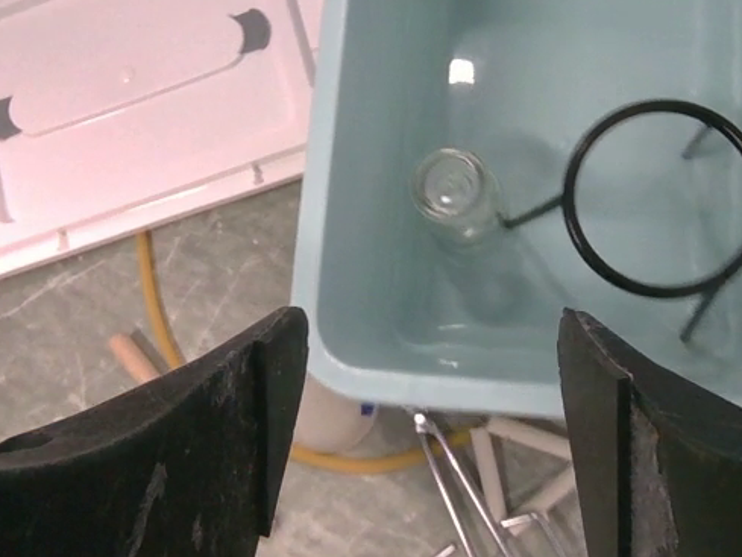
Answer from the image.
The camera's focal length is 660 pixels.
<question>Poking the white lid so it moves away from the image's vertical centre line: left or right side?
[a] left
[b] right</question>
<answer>[b]</answer>
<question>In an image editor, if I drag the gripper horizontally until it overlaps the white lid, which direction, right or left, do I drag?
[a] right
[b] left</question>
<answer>[b]</answer>
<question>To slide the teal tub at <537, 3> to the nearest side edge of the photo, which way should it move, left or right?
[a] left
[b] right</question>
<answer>[b]</answer>
